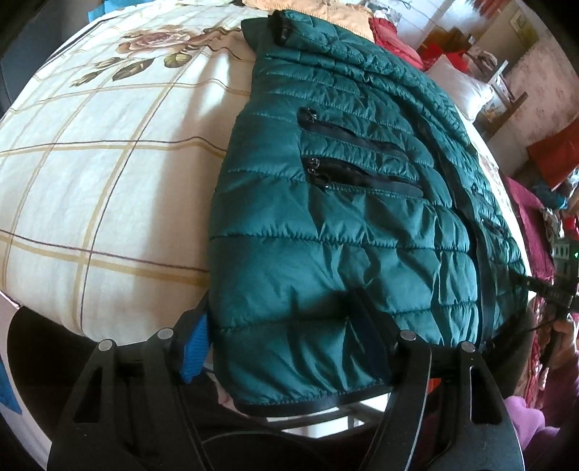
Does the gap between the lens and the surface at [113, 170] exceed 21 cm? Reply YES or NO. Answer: NO
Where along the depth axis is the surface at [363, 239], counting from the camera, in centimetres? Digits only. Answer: 12.7
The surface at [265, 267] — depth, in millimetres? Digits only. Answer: 107
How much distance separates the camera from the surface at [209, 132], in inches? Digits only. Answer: 6.4
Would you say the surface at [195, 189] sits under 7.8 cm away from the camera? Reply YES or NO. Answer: NO
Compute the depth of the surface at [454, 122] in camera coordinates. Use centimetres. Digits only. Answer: 27.9
